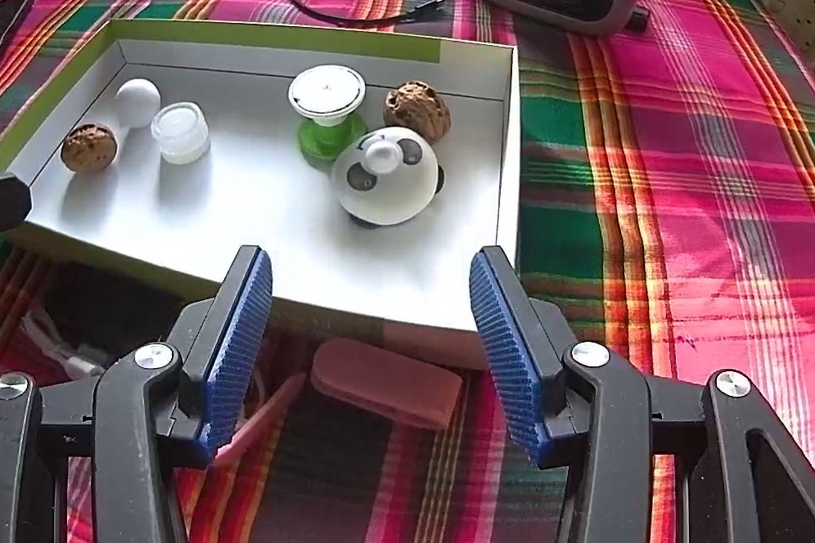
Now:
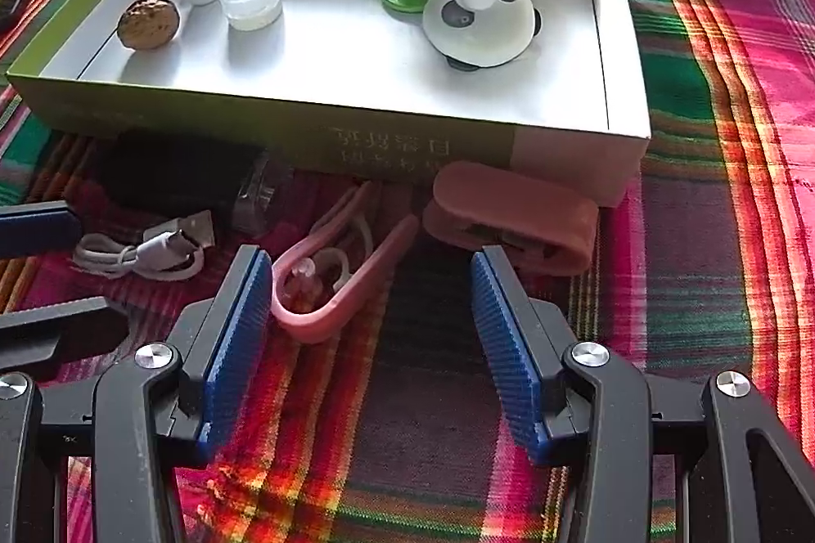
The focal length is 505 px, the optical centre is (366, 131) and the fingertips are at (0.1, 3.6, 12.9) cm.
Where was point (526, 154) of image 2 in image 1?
[396, 338]
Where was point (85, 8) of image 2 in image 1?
[33, 125]
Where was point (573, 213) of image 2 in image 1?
[433, 390]
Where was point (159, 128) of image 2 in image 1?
[93, 265]
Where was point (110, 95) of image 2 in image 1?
[50, 233]
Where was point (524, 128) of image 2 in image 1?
[390, 323]
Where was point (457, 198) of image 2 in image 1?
[332, 372]
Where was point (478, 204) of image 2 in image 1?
[350, 379]
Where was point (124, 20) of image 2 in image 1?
[66, 147]
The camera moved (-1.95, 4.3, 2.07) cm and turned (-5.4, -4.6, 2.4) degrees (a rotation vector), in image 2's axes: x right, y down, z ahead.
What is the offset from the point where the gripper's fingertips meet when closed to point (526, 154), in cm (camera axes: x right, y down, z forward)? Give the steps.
Match in image 1: (396, 338)
Lens distortion: too large to triangulate
Estimated depth: about 13.1 cm
Right of the camera = (x - centre x) * depth / focal length = (526 - 366) * 13.1 / 505 = 4.2 cm
Down from the camera = (y - centre y) * depth / focal length = (154 - 131) * 13.1 / 505 = 0.6 cm
Offset = (right, down, depth) - fingertips = (4.2, 0.6, 13.1) - (0.1, 3.6, 12.9) = (4.1, -3.0, 0.2) cm
If I closed now, would that point be between the fingertips? no
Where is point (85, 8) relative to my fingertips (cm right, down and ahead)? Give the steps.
Match in image 1: (33, 125)
Lens distortion: too large to triangulate
Estimated depth: about 21.7 cm
Right of the camera: about -13.9 cm
Down from the camera: about -6.1 cm
Offset = (right, down, depth) - fingertips = (-13.9, -6.1, 21.7) - (0.1, 3.6, 12.9) = (-14.0, -9.7, 8.8) cm
If I closed now, would that point be between the fingertips? no
